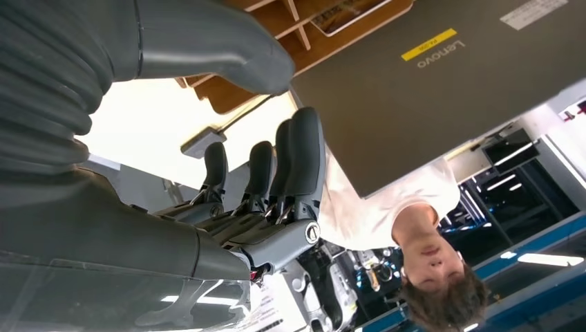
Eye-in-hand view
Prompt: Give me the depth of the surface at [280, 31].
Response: 9.2 inches, roughly.

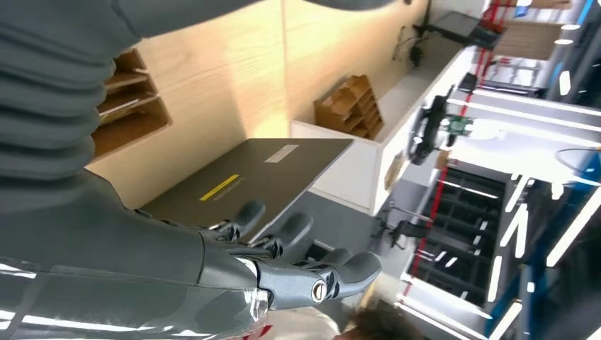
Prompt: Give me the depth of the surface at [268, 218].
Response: 14.6 inches, roughly.

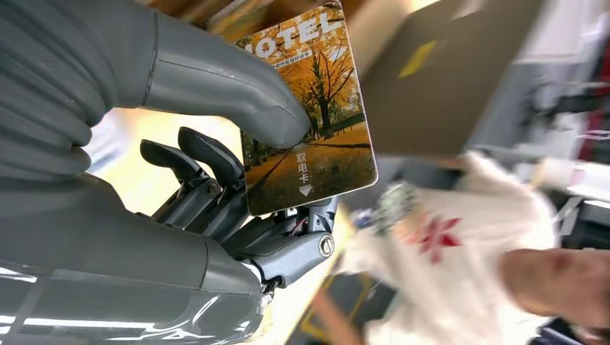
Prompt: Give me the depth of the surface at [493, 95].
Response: 11.8 inches, roughly.

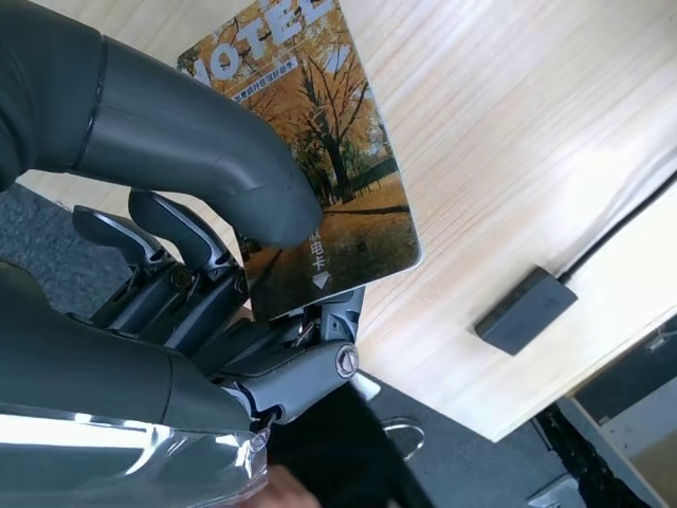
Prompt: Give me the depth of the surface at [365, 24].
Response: 8.7 inches, roughly.

